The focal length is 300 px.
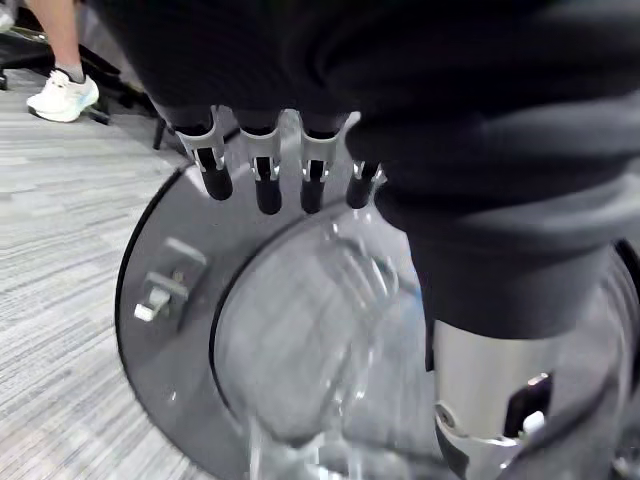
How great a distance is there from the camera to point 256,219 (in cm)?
23.4

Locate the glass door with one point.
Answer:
(171, 300)

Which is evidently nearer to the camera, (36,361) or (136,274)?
(136,274)

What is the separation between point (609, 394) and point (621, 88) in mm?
231

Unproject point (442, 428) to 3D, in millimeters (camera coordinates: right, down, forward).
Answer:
(35, 54, 91)

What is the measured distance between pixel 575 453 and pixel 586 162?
24.0cm

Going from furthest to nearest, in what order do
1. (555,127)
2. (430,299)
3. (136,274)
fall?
1. (136,274)
2. (430,299)
3. (555,127)

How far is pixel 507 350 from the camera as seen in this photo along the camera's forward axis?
0.067 metres

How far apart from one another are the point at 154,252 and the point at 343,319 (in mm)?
155

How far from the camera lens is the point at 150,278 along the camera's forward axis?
0.732ft

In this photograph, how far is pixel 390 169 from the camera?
0.062 meters

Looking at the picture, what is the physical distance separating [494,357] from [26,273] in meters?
0.843

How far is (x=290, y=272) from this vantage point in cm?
25.5

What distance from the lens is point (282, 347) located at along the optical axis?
257mm

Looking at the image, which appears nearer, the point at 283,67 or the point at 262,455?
the point at 283,67

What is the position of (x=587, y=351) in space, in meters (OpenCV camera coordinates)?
(0.163, 0.064, 0.188)

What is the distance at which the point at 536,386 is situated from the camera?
2.88 inches

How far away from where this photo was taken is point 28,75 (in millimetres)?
1116
